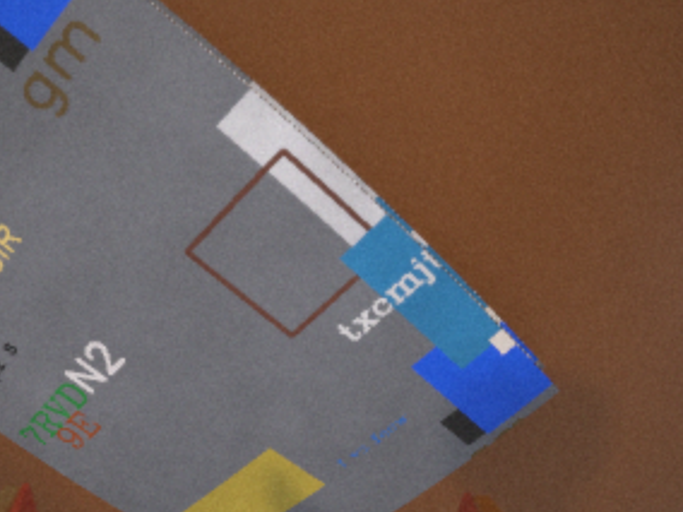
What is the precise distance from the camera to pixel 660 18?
0.16 metres

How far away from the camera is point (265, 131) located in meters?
0.15

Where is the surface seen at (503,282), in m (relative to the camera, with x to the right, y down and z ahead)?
(0.054, 0.008, 0.194)

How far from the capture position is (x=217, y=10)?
5.87 inches

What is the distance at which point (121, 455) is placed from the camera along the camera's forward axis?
19.1 centimetres

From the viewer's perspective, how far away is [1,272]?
15.8 centimetres

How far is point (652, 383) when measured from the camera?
22.2cm

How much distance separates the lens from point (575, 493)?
24.6 centimetres

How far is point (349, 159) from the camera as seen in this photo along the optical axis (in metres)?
0.17

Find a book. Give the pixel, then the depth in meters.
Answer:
(162, 272), 0.163 meters
